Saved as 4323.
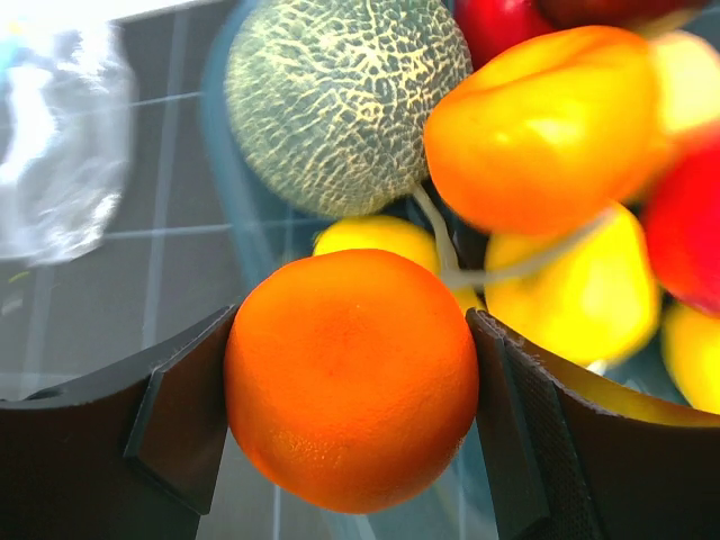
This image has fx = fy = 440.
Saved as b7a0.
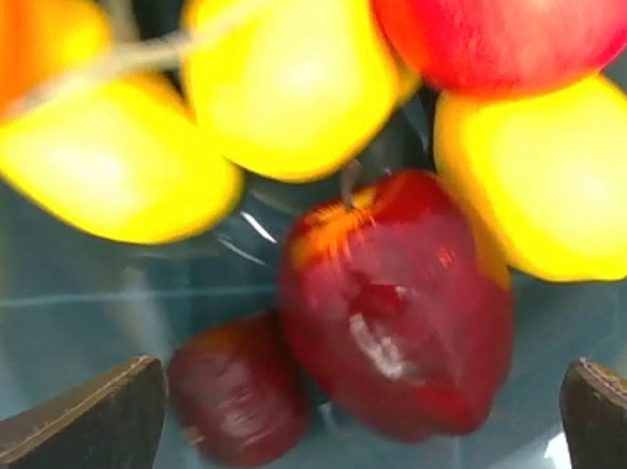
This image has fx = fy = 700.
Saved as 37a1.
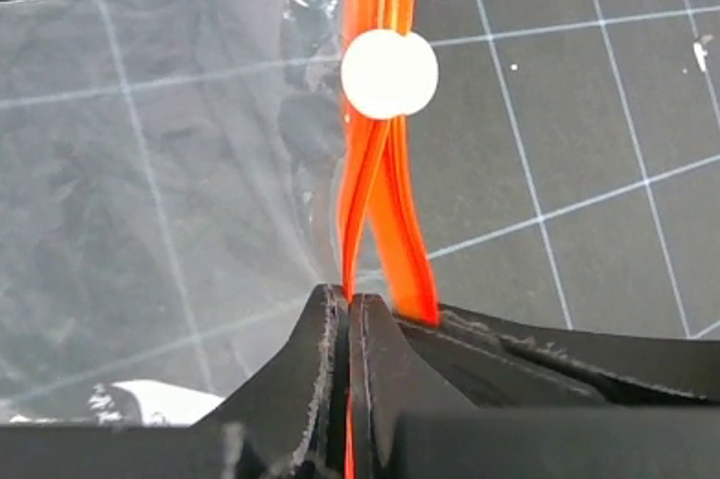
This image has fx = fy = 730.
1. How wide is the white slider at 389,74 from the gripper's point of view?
0.6 inches.
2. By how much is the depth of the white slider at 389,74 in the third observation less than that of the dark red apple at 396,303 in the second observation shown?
3.5 inches.
